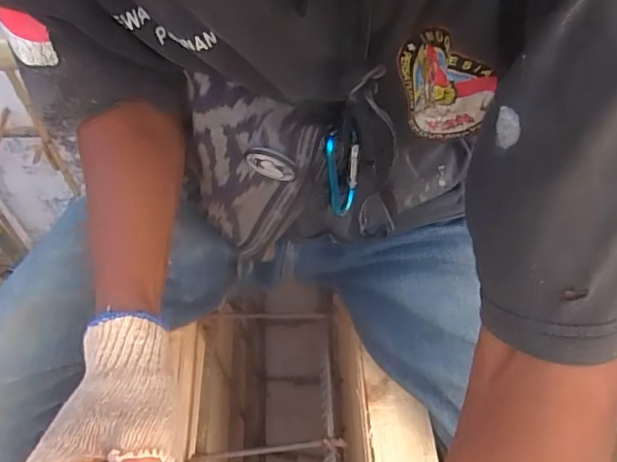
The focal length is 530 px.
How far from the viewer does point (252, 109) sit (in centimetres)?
39.0

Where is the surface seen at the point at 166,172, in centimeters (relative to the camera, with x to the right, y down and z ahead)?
(-10.8, -4.4, 40.9)

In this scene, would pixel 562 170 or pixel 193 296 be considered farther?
pixel 193 296

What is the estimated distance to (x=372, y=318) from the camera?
0.512 metres

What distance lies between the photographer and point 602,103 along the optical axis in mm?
191

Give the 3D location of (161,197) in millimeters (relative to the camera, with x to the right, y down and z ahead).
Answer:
(-110, -25, 400)

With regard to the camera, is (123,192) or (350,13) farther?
(123,192)

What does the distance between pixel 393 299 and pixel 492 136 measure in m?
0.291

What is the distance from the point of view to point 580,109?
0.642 feet

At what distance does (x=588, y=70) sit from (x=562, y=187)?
4.3 centimetres

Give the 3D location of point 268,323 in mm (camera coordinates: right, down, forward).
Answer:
(-83, 188, 1092)

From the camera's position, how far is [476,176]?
0.779 feet

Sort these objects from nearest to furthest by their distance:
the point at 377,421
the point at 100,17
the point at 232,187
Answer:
the point at 100,17 < the point at 232,187 < the point at 377,421

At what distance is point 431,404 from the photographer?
1.561 feet

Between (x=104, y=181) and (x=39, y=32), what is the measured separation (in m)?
0.106

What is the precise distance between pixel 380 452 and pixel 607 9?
0.397 meters

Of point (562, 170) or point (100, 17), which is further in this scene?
point (100, 17)

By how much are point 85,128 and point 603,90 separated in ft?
1.128

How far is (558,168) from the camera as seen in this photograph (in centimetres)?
20.4

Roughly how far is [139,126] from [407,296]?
0.895 feet

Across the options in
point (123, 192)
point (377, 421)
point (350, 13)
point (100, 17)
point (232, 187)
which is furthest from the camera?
point (377, 421)

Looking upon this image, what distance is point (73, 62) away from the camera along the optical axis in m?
0.360

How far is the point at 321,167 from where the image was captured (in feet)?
1.242
